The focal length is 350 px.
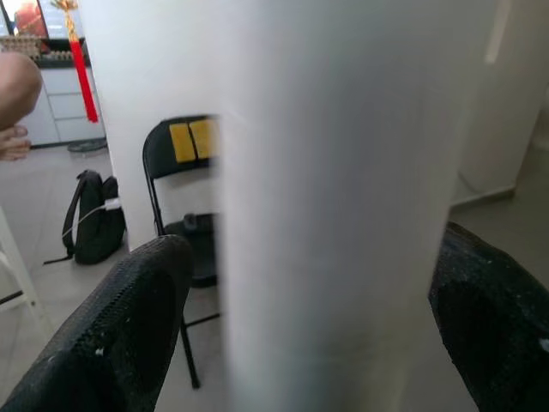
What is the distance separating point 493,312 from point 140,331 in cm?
6.8

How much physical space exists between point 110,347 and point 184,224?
1.024 metres

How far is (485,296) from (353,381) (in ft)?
0.106

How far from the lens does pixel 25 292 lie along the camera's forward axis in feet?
3.363

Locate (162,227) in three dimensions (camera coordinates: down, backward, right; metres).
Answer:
(0.069, -1.027, -0.337)

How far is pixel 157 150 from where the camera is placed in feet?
3.371

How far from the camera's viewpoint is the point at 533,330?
6.2 cm

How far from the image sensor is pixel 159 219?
1030 mm

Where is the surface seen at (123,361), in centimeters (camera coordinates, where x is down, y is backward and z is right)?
(2.8, -6.2, -2.8)

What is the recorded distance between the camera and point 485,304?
0.069 meters

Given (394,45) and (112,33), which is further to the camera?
(112,33)

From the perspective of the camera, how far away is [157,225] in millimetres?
1035

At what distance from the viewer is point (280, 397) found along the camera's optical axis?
0.075m

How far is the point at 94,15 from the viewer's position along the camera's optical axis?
0.892 metres

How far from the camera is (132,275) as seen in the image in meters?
0.074

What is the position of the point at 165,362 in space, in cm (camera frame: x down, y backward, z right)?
(3.1, -6.7, -2.2)

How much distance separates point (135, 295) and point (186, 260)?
2.3 centimetres

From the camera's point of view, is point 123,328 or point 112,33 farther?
point 112,33
